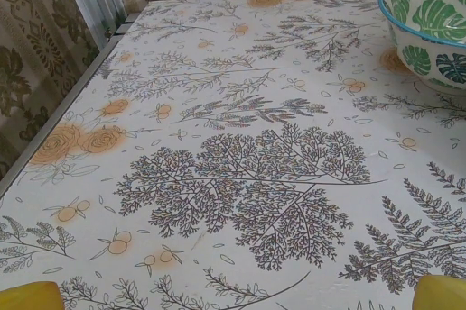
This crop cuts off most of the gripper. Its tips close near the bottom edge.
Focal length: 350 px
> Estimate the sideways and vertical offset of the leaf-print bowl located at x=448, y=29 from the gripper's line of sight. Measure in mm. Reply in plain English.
To aim the arm at the leaf-print bowl located at x=448, y=29, jog it 161 mm to the right and 52 mm up.
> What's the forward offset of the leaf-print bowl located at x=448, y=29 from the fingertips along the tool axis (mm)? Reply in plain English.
The along-axis distance from the fingertips to the leaf-print bowl located at x=448, y=29 works out to 212 mm.
